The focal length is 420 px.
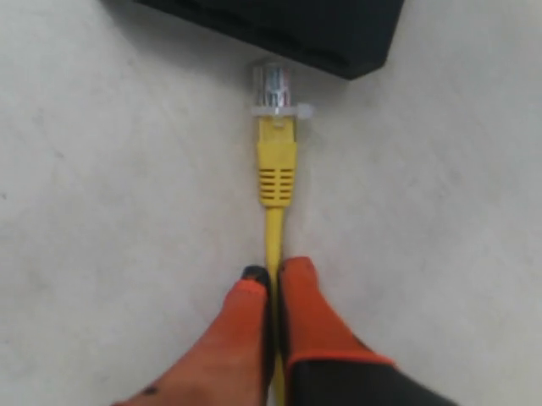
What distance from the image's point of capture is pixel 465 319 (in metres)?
0.149

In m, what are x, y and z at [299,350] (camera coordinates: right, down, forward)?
(0.005, 0.029, 0.075)

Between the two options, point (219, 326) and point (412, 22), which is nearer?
point (219, 326)

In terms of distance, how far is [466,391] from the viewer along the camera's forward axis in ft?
0.495

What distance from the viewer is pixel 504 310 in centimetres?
15.2

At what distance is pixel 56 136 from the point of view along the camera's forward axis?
0.120 meters

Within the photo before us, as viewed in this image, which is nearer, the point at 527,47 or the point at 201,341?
the point at 201,341

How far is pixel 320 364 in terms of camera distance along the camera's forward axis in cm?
7.0

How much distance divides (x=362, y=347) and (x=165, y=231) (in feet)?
0.237

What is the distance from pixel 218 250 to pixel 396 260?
0.061 metres

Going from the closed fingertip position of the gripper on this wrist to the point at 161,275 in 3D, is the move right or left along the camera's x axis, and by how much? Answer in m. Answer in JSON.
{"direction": "left", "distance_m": 0.035}

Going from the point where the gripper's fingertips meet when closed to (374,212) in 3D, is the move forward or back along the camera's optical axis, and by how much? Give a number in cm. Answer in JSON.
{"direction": "forward", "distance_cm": 2.0}

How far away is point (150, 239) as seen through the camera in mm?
126

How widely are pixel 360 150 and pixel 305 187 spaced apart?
22mm

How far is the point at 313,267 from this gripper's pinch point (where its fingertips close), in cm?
1.9

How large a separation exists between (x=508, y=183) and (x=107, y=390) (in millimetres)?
149

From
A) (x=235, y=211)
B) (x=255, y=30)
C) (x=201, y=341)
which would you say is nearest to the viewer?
(x=201, y=341)

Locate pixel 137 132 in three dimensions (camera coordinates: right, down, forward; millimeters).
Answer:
(-39, -16, 124)

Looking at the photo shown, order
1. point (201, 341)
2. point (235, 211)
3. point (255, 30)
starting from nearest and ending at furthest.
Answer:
point (201, 341)
point (255, 30)
point (235, 211)

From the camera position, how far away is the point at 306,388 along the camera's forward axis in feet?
0.204

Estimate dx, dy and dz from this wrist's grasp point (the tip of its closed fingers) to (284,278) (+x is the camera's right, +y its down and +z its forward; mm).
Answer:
(2, -10, -15)

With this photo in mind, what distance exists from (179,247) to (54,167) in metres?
0.042

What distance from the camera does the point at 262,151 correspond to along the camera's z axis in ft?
0.382

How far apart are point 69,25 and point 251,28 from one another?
53mm

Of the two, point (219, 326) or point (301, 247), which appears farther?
point (301, 247)

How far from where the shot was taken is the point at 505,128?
0.148 metres

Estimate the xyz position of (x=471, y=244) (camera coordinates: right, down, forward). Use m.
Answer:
(0.071, 0.020, 0.148)
